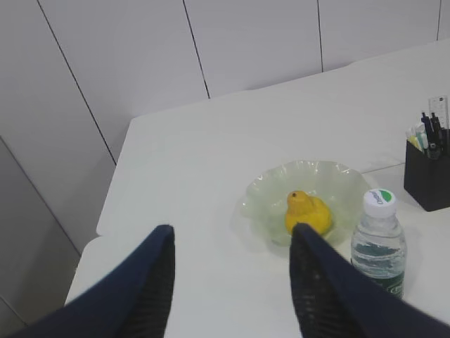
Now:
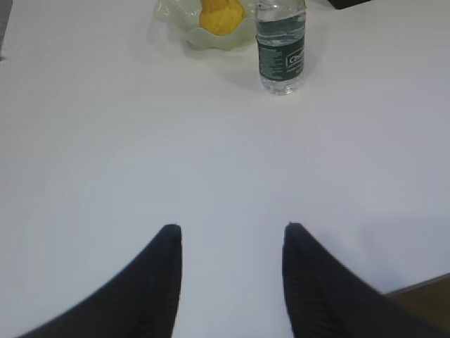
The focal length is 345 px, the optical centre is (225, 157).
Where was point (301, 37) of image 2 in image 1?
[402, 270]
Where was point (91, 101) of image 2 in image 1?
[175, 298]
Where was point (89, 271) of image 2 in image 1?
out of view
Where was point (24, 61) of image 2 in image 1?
[117, 241]
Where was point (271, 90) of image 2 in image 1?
hidden
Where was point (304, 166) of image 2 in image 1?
out of view
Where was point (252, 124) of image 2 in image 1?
out of view
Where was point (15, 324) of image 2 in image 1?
out of view
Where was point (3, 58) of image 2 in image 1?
[98, 234]
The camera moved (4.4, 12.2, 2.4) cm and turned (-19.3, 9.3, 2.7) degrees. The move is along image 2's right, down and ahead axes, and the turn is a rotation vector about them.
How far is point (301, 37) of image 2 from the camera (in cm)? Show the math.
Match in image 1: (402, 270)
Lens distortion: small
Corrected for the turn = (402, 270) rotated by (19.3, -9.3, -2.7) degrees = (332, 140)
Disparity in y = 140 - 37 = 103 px
Pixels from centre = 140 - 157 = -17 px
Depth = (focal length * move down - pixels from centre * move ahead) / disparity = (345 * 12.2 - (-17) * 2.4) / 103 = (4209 - (-40.8)) / 103 = 4249.8 / 103 = 41.3 cm
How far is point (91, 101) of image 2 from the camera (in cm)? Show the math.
Match in image 1: (175, 298)
Lens distortion: small
Corrected for the turn = (175, 298) rotated by (19.3, -9.3, -2.7) degrees = (125, 180)
Disparity in y = 180 - 101 = 79 px
Pixels from centre = 180 - 157 = 23 px
Depth = (focal length * move down - pixels from centre * move ahead) / disparity = (345 * 12.2 - 23 * 2.4) / 79 = (4209 - 55.2) / 79 = 4153.8 / 79 = 52.6 cm
